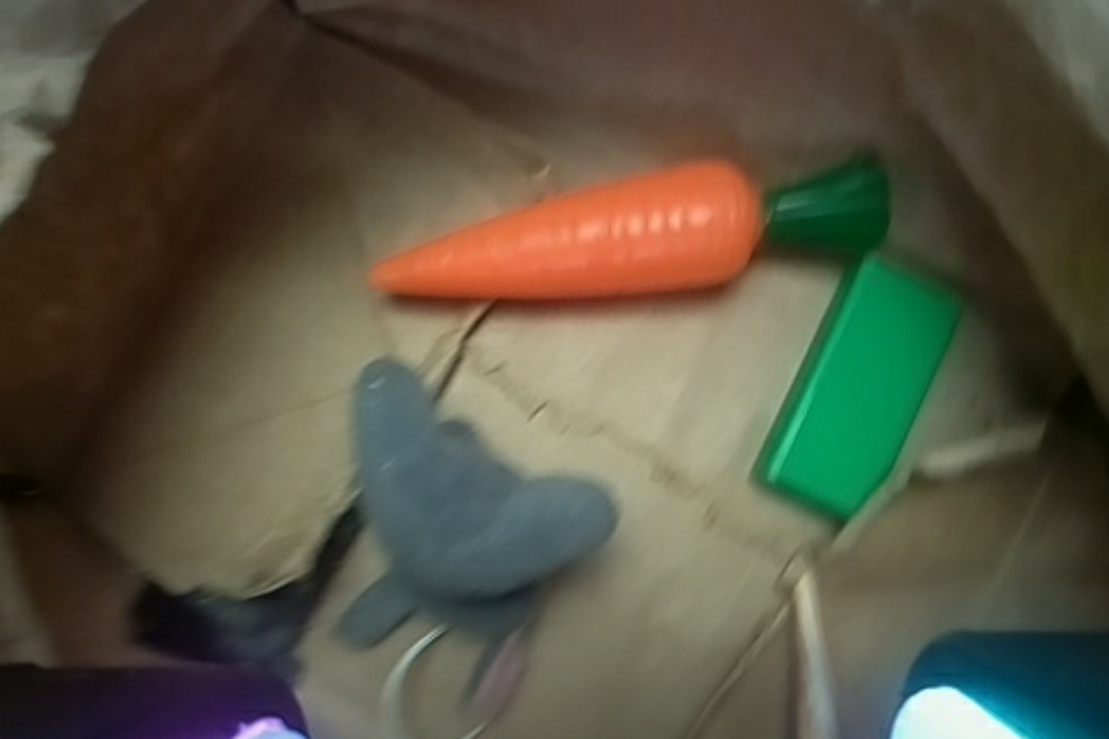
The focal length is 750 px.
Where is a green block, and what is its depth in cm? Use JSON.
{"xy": [862, 389], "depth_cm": 18.5}
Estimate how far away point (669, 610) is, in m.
0.20
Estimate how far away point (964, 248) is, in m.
0.19
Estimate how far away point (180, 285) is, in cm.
20.7
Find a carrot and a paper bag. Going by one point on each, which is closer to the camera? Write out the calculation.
Carrot: pixel (573, 242), depth ≈ 18.2 cm
Paper bag: pixel (87, 28), depth ≈ 11.4 cm
Comparison: 11.4 < 18.2
Closer to the camera: paper bag
